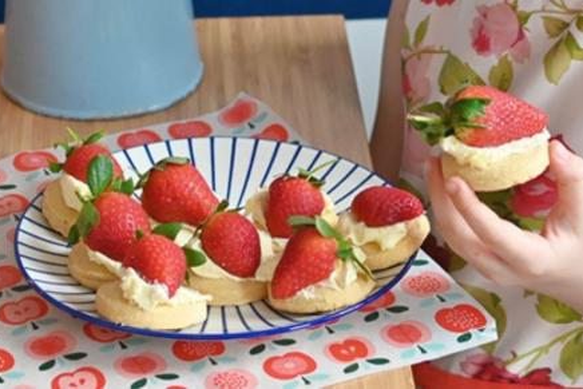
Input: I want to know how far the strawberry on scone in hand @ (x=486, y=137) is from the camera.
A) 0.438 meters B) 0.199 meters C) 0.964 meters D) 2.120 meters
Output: C
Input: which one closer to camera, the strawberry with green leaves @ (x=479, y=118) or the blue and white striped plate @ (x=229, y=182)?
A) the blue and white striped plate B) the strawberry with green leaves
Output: B
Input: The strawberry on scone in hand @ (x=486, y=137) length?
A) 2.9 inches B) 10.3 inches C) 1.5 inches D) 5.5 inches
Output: A
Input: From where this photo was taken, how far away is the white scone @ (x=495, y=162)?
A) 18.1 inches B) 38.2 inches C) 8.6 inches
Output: B
